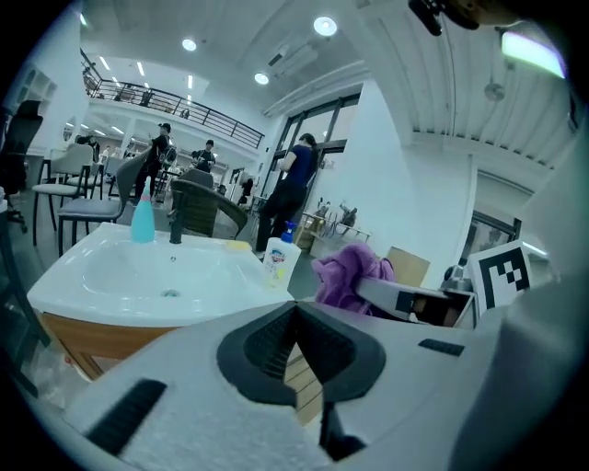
Operator: Compute the depth of the cloth at column 350, row 272 in camera coordinates. I need it in cm. Return JSON.
Robot: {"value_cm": 16.0}
Operator: Find the depth of point column 266, row 338. I need it in cm. Return JSON.
Robot: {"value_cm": 7.0}
Operator: does point column 400, row 171 sit further than 100 cm away from the lens
Return JSON.
Robot: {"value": true}
Operator: Which of point column 327, row 194 and point column 172, row 225 is the camera farther from? Return JSON.
Robot: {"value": "point column 327, row 194"}
Operator: Is point column 219, row 279 set back farther from the camera than point column 240, row 177? Return JSON.
Robot: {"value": false}
Operator: How far does the camera sit from point column 375, row 192 in cm? Return JSON.
Robot: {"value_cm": 221.4}
